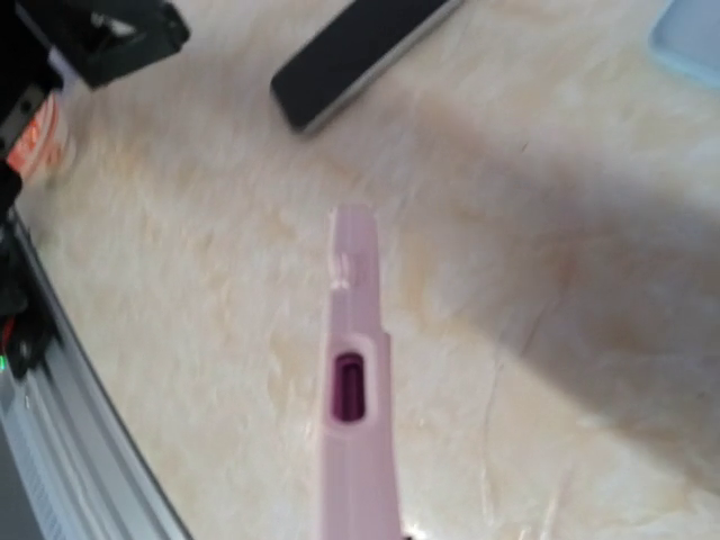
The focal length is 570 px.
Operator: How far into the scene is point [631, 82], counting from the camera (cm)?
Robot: 26.7 cm.
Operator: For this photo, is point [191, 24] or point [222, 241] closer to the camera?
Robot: Point [222, 241].
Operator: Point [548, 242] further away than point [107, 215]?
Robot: No.
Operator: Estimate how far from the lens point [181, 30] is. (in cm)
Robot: 17.1 cm.
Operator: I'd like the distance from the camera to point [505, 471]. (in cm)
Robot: 24.7 cm.
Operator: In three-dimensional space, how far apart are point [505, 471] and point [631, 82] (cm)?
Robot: 20.1 cm.
